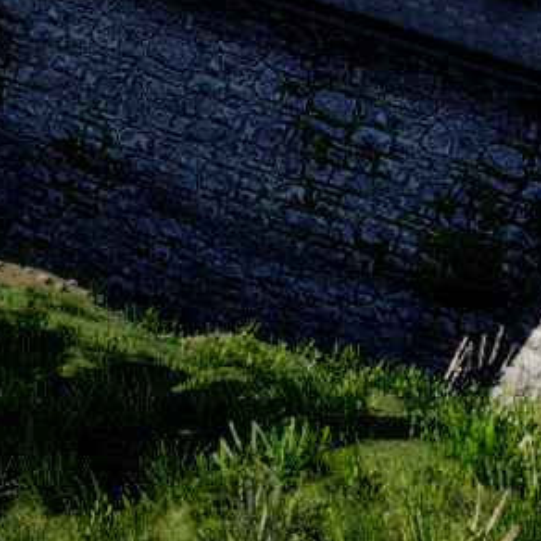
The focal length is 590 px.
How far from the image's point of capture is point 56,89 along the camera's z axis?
18.8 metres

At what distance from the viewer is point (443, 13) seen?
54.9ft

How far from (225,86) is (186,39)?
1.67 meters

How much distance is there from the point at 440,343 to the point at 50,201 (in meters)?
12.6

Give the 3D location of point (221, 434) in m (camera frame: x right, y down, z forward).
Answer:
(-0.70, 2.34, 8.05)

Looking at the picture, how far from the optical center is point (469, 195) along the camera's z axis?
17559 millimetres

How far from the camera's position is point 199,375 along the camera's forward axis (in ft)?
32.3

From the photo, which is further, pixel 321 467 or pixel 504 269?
pixel 504 269

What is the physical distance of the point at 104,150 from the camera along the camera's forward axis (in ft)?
61.8

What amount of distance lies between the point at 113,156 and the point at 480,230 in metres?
11.1

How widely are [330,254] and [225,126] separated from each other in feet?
15.9

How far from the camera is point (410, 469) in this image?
5594mm

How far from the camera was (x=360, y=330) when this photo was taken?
17630mm

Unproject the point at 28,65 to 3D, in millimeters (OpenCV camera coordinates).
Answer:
(-7296, -5932, 18878)

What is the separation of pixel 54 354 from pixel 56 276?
16.5ft

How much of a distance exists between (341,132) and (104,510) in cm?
1381

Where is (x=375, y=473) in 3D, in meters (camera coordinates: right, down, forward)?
(1.03, 2.03, 5.65)

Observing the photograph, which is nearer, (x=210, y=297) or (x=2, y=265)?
(x=2, y=265)

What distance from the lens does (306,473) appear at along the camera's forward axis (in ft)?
19.6

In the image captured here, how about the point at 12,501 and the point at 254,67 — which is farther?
the point at 254,67

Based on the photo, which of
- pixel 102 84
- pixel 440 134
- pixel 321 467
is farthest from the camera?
pixel 102 84

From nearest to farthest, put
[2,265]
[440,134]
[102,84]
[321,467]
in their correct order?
1. [321,467]
2. [2,265]
3. [440,134]
4. [102,84]

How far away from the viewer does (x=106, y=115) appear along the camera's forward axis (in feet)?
61.4
